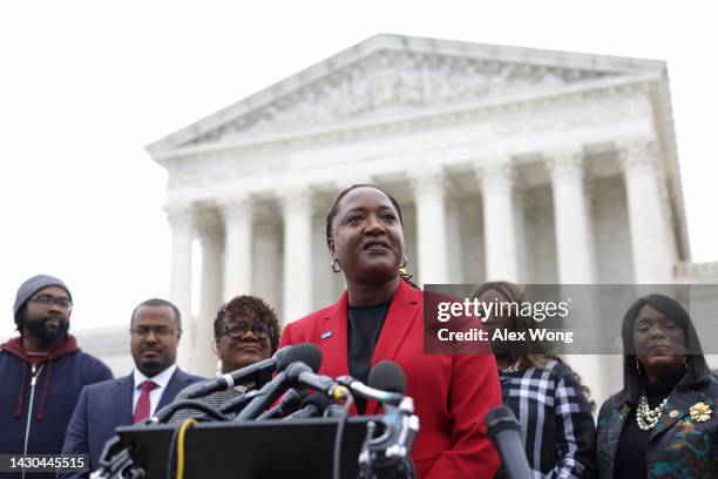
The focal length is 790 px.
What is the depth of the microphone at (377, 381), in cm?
254.3
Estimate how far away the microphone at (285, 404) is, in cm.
318.9
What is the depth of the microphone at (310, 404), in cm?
298.6
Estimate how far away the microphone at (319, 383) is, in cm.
262.6
